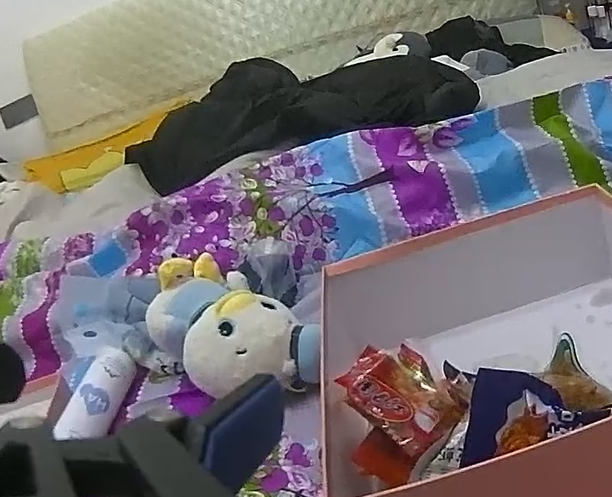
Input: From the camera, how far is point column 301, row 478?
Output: About 55.5 cm.
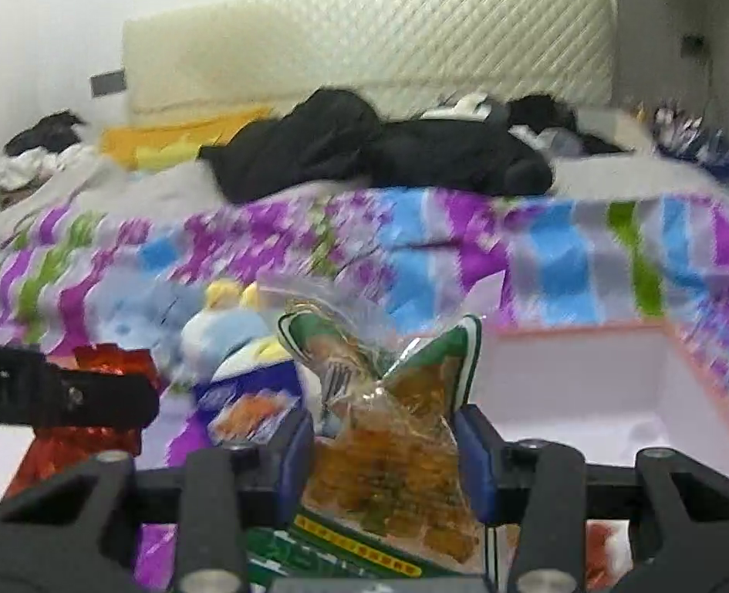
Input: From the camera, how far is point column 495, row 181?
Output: About 96.4 cm.
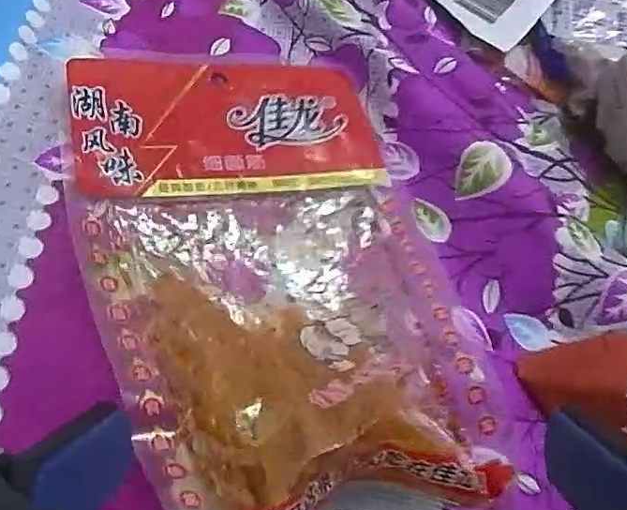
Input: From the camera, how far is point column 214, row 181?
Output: About 19.8 cm.
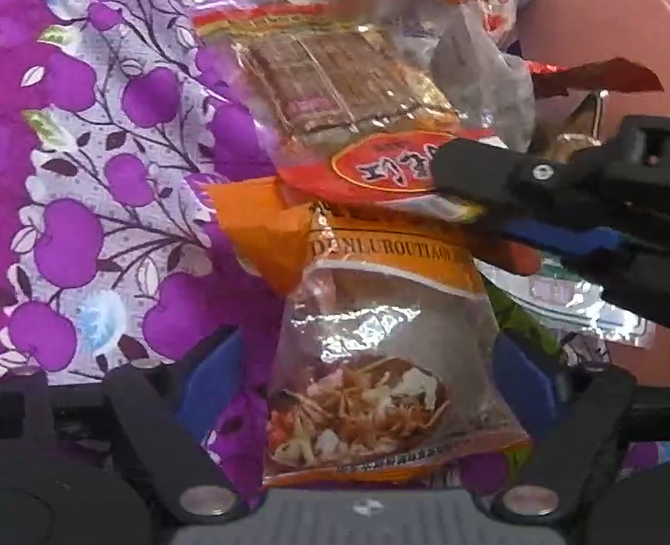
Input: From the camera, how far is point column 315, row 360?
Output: About 13.3 cm.
